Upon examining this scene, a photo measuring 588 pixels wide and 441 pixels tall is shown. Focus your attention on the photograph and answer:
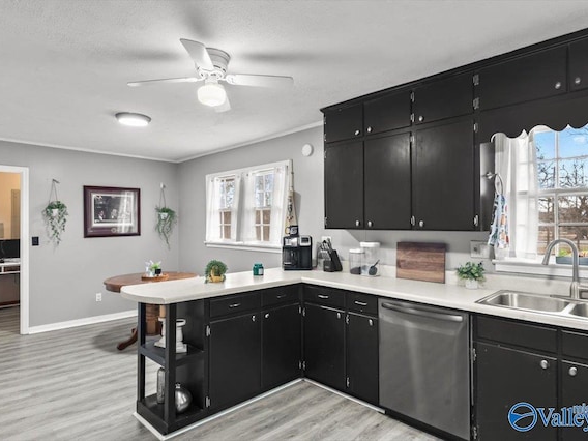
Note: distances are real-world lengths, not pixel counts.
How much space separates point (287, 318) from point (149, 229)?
3.66m

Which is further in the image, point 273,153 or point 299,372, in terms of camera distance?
point 273,153

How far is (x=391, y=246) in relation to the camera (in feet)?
11.5

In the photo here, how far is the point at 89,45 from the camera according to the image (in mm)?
2256

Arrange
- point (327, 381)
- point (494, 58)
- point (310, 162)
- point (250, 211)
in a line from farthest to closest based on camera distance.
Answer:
point (250, 211) → point (310, 162) → point (327, 381) → point (494, 58)

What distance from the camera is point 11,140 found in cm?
465

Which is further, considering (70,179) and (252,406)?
(70,179)

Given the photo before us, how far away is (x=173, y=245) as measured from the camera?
6321mm

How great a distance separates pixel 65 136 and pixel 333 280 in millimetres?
3720

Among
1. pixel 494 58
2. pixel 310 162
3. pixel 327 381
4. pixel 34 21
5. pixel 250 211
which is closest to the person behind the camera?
pixel 34 21

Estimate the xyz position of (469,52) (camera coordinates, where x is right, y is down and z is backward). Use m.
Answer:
(1.15, -1.11, -2.49)

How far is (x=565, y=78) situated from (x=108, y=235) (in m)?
5.62

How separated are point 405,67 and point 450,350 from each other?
1.98 m

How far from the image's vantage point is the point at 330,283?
10.4 ft

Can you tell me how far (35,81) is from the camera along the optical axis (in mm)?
2793

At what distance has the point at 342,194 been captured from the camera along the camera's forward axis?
3.53m

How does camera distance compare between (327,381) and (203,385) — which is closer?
(203,385)

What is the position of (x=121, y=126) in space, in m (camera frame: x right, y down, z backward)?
(-1.94, -1.05, -4.15)

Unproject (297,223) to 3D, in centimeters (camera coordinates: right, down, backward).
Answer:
(4, 3, -433)

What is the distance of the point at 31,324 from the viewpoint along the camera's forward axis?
484 centimetres

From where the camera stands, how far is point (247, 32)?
2.14 metres

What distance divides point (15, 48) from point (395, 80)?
8.59 ft

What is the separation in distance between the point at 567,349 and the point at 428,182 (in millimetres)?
1398
